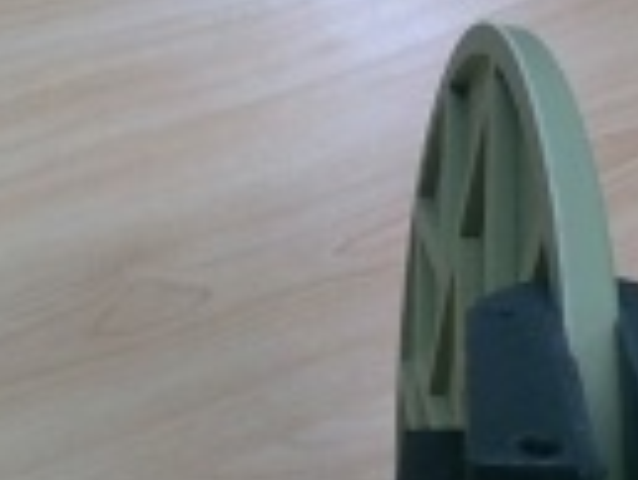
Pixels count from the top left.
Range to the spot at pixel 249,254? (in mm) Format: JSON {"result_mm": 302}
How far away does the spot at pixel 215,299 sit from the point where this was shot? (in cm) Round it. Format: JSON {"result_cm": 29}
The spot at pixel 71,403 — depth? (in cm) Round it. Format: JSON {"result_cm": 27}
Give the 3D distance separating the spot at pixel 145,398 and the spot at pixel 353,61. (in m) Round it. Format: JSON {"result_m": 0.14}
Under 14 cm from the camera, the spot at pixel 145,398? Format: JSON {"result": false}
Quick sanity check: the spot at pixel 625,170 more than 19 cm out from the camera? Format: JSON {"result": true}
